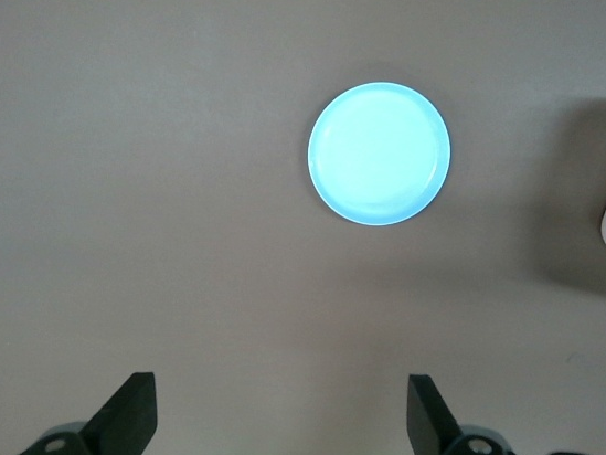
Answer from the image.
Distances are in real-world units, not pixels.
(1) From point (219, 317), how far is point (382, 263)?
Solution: about 255mm
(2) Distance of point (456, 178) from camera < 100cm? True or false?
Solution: true
